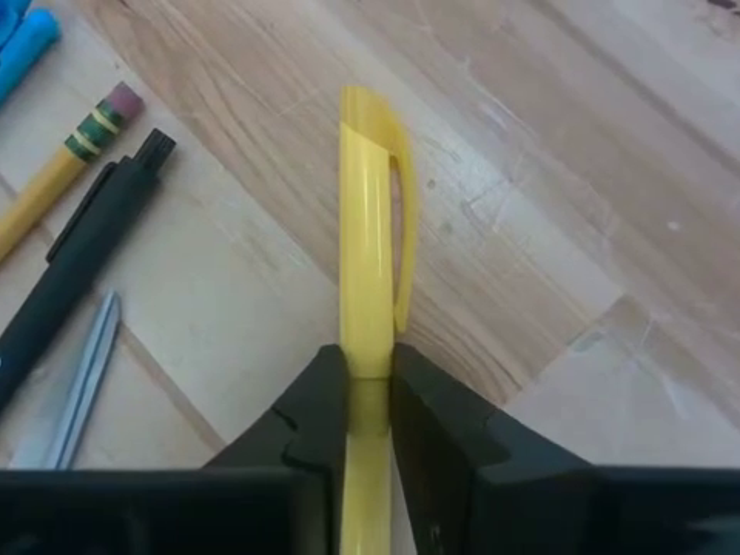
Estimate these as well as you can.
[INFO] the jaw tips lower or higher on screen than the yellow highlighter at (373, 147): lower
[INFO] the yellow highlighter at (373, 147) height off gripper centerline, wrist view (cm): 4.5 up
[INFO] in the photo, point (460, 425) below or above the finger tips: below
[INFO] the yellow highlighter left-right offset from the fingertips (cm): 0.2 to the right
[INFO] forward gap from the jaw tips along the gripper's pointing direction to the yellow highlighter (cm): 1.2
